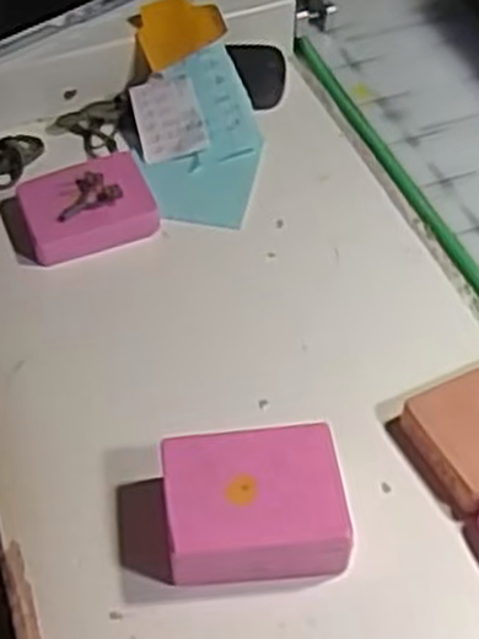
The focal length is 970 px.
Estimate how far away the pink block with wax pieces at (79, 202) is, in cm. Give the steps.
Edges: (24, 229), (151, 191)
Physical span ~ 7.4 cm
Span in pixels = sqrt((151 - 24)**2 + (229 - 191)**2) = 133 px
Distance = focal length * physical span / span in pixels = 970 * 7.4 / 133 = 54.0 cm
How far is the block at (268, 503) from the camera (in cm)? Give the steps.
Edges: (164, 503), (348, 503)
Physical span ~ 7.6 cm
Span in pixels = 348 - 164 = 184 px
Distance = focal length * physical span / span in pixels = 970 * 7.6 / 184 = 40.1 cm
